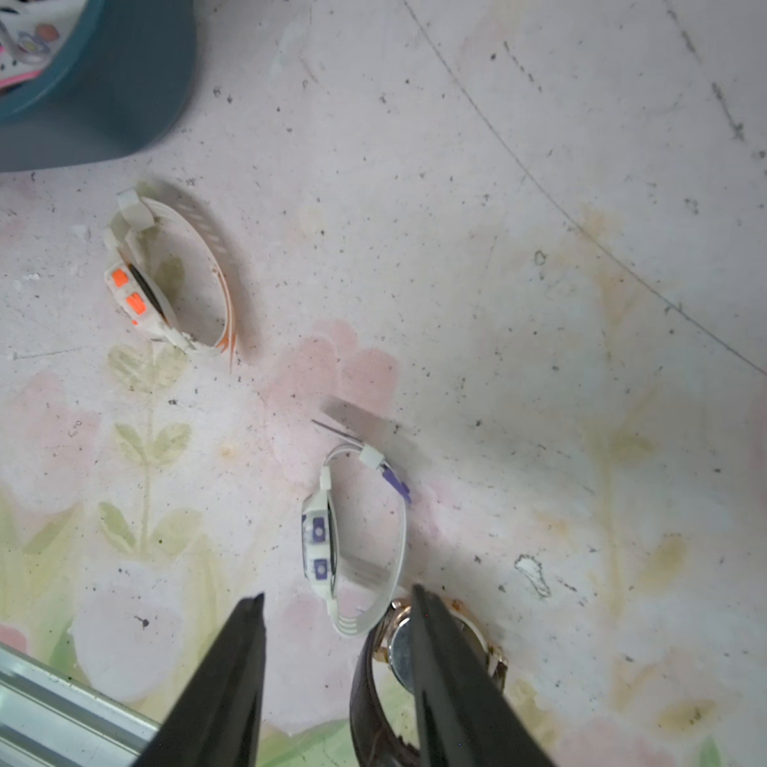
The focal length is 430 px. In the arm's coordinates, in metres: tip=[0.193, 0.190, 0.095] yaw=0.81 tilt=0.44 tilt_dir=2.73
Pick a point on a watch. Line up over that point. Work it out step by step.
Watch: at (319, 531)
Going straight down, the gripper lands at: (368, 495)
Error right in the picture ≈ -0.016 m
Error up in the picture ≈ -0.004 m
Picture right, in the arm's axes = (cos(yaw), sin(yaw)) = (cos(0.81), sin(0.81)) = (0.689, 0.724)
Picture up, in the arm's axes = (-sin(yaw), cos(yaw)) = (-0.724, 0.689)
Move = error right · picture right + error up · picture up = -0.016 · (0.689, 0.724) + (-0.004) · (-0.724, 0.689) = (-0.008, -0.014) m
New position = tip + move = (0.193, 0.190) + (-0.008, -0.014) = (0.185, 0.176) m
Length of the move = √((-0.008)² + (-0.014)²) = 0.016 m
Lined up before moving (within 0.02 m)? 0.016 < 0.02, so yes
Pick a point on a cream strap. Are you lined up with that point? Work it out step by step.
Cream strap: at (136, 291)
Going straight down, the gripper lands at: (368, 495)
Error right in the picture ≈ -0.082 m
Error up in the picture ≈ 0.075 m
Picture right, in the arm's axes = (cos(yaw), sin(yaw)) = (cos(0.81), sin(0.81)) = (0.689, 0.724)
Picture up, in the arm's axes = (-sin(yaw), cos(yaw)) = (-0.724, 0.689)
Move = error right · picture right + error up · picture up = -0.082 · (0.689, 0.724) + 0.075 · (-0.724, 0.689) = (-0.111, -0.008) m
New position = tip + move = (0.193, 0.190) + (-0.111, -0.008) = (0.082, 0.182) m
Length of the move = √((-0.111)² + (-0.008)²) = 0.111 m
Lined up (within 0.02 m)? 0.111 ≥ 0.02, so no
